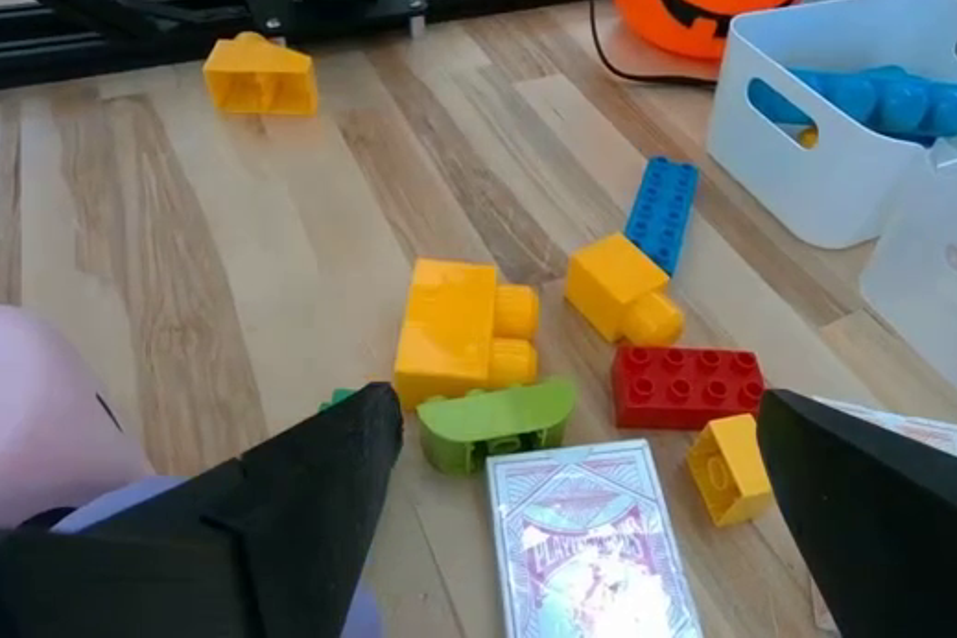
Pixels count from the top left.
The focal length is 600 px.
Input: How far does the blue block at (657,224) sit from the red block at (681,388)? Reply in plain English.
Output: As the crow flies, the red block at (681,388) to the blue block at (657,224) is 4.5 inches.
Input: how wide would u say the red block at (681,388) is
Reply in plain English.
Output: Edge to edge, the red block at (681,388) spans 1.4 inches.
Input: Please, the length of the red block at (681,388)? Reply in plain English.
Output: The longest measurement of the red block at (681,388) is around 2.6 inches.
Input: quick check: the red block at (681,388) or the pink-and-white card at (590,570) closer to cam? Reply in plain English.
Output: Of the two, the red block at (681,388) and the pink-and-white card at (590,570), the one nearest the camera is the pink-and-white card.
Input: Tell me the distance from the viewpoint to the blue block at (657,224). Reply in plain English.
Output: From the viewpoint of this photo, the blue block at (657,224) is 13.4 inches away.
